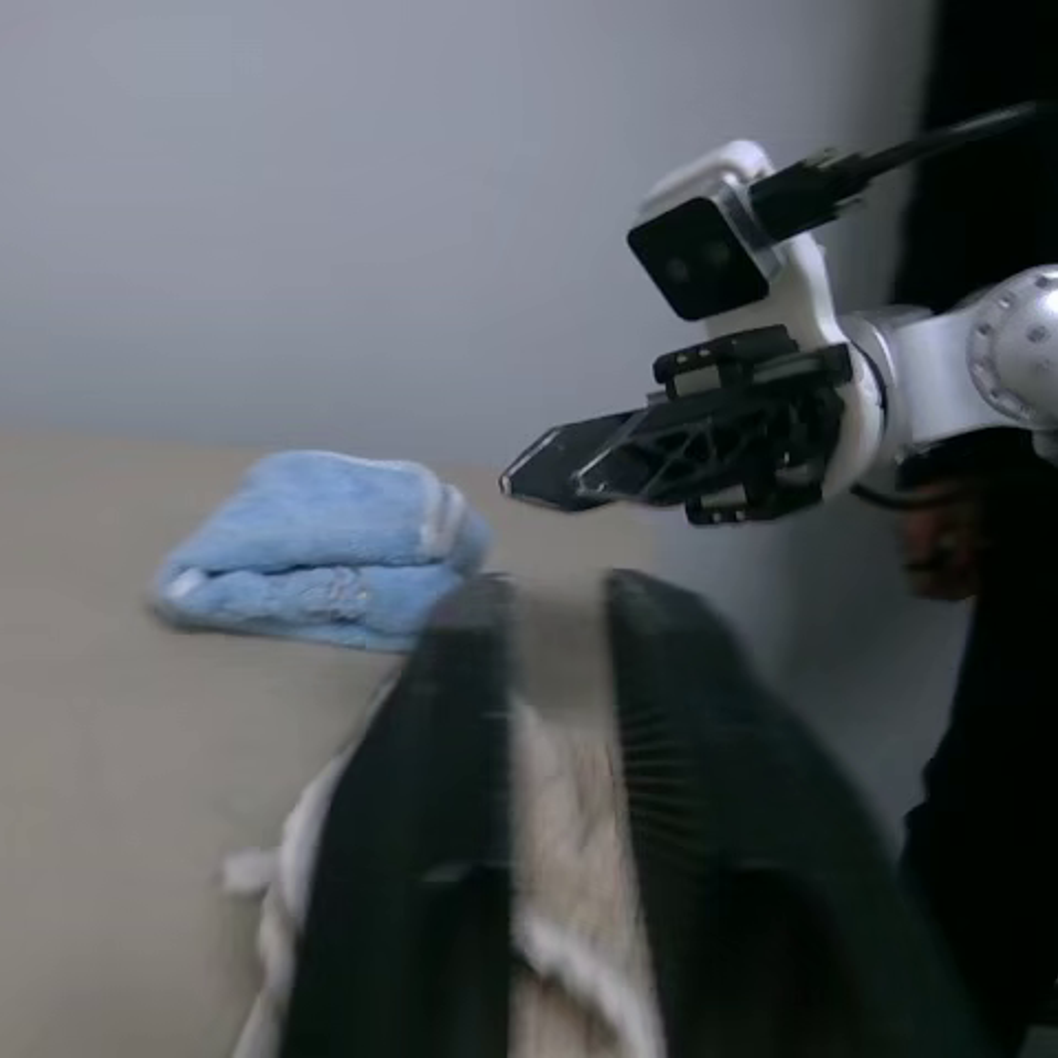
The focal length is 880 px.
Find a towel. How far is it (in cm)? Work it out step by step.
Position in the image: (331, 549)
Edges: (198, 532), (480, 566)
Apparent size = sqrt((480 - 198)^2 + (566 - 532)^2) = 284 px
Actual size: about 15.0 cm
Depth = focal length * actual size / apparent size = 880 * 15.0 / 284 = 46.5 cm
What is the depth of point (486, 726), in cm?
7.1
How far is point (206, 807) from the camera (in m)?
0.302
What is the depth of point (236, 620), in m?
0.427
